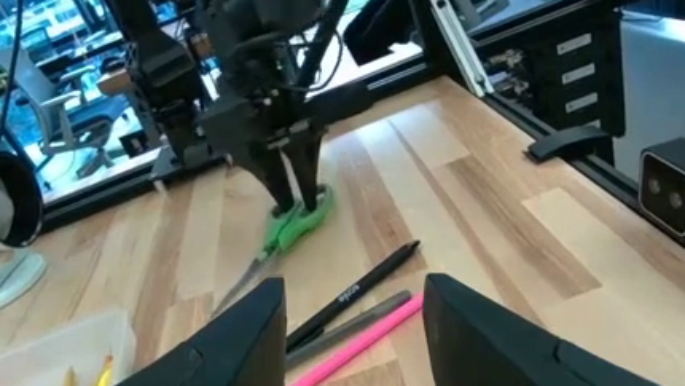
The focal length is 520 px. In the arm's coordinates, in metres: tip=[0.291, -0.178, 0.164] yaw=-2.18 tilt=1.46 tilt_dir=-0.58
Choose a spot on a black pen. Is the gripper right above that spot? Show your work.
Black pen: at (303, 334)
Where the gripper would land: below the picture
Offset right in the picture ≈ -0.069 m
Offset up in the picture ≈ 0.195 m
Picture right, in the arm's axes = (cos(yaw), sin(yaw)) = (cos(-2.18), sin(-2.18)) = (-0.572, -0.820)
Picture up, in the arm's axes = (-sin(yaw), cos(yaw)) = (0.820, -0.572)
Move = offset right × picture right + offset up × picture up = -0.069 × (-0.572, -0.820) + 0.195 × (0.820, -0.572) = (0.199, -0.055) m
Target = tip + move = (0.291, -0.178) + (0.199, -0.055) = (0.490, -0.233) m
Distance to move = √(0.199² + (-0.055)²) = 0.206 m
Lined up (within 0.02 m)? 0.206 ≥ 0.02, so no
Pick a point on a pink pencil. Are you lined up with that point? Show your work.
Pink pencil: at (370, 335)
Where the gripper would land: below the picture
Offset right in the picture ≈ -0.023 m
Offset up in the picture ≈ 0.179 m
Picture right, in the arm's axes = (cos(yaw), sin(yaw)) = (cos(-2.18), sin(-2.18)) = (-0.572, -0.820)
Picture up, in the arm's axes = (-sin(yaw), cos(yaw)) = (0.820, -0.572)
Move = offset right × picture right + offset up × picture up = -0.023 × (-0.572, -0.820) + 0.179 × (0.820, -0.572) = (0.160, -0.084) m
Target = tip + move = (0.291, -0.178) + (0.160, -0.084) = (0.451, -0.262) m
Distance to move = √(0.160² + (-0.084)²) = 0.181 m
Lined up (within 0.02 m)? 0.181 ≥ 0.02, so no
